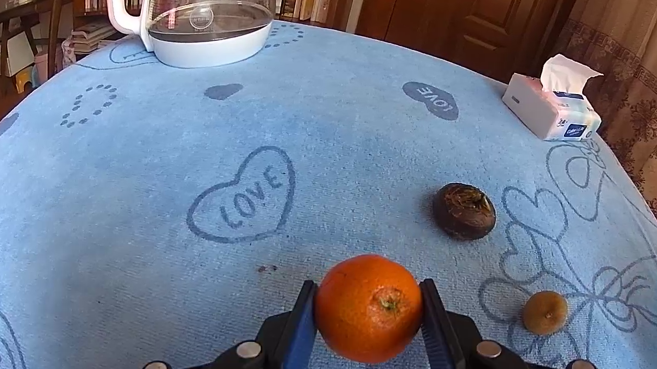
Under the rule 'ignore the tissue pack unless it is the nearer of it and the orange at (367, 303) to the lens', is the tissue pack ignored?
yes
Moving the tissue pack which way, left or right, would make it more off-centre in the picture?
right
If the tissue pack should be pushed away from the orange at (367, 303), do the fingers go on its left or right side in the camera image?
left
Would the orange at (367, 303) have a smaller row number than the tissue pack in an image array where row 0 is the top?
no
